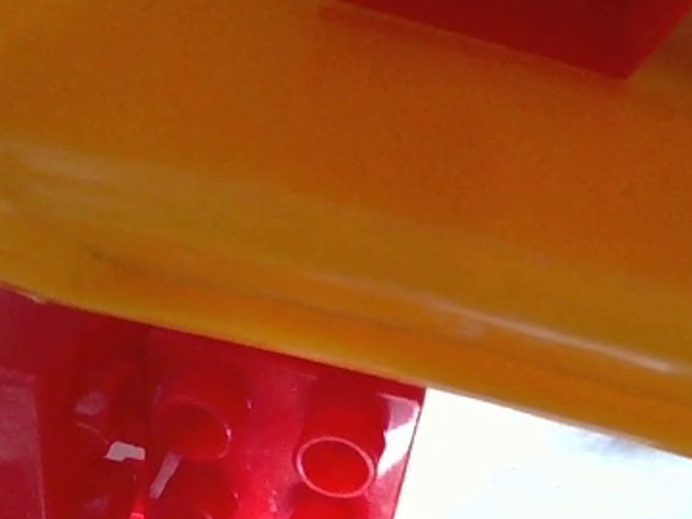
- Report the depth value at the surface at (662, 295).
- Approximately 1.8 in.
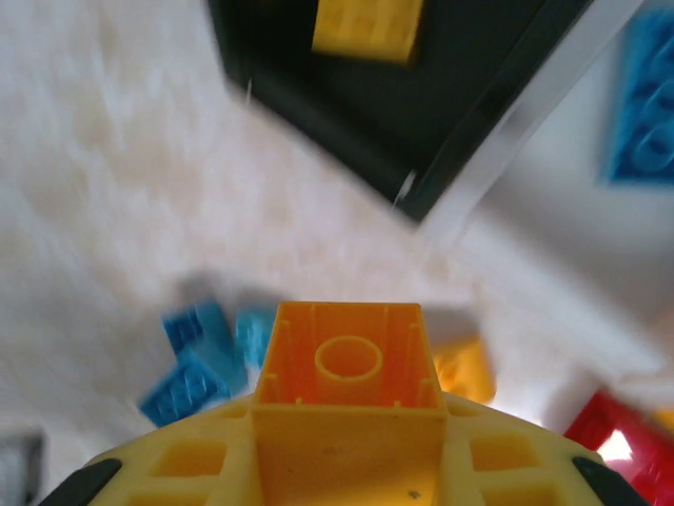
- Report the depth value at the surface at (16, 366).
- Approximately 14.4 in.
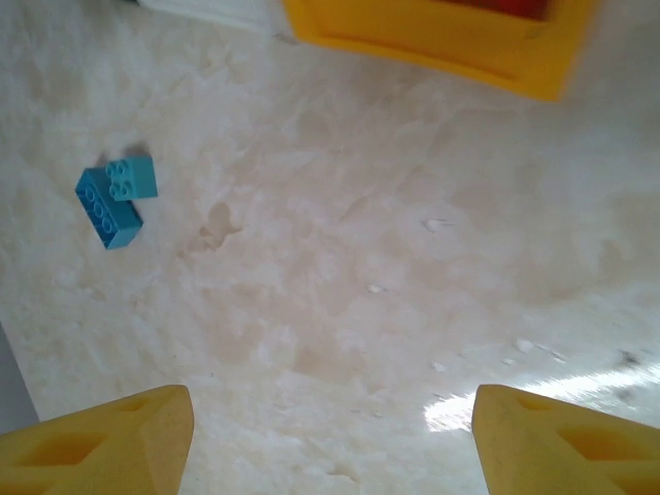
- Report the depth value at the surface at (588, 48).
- Approximately 6.2 in.
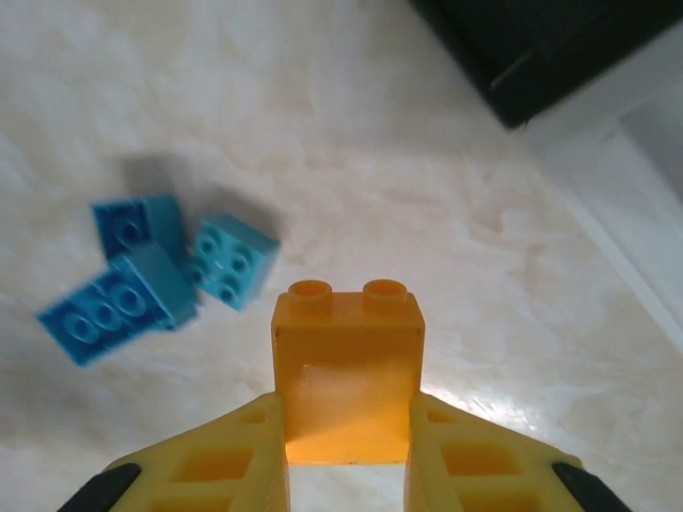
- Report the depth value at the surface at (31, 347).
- Approximately 10.3 in.
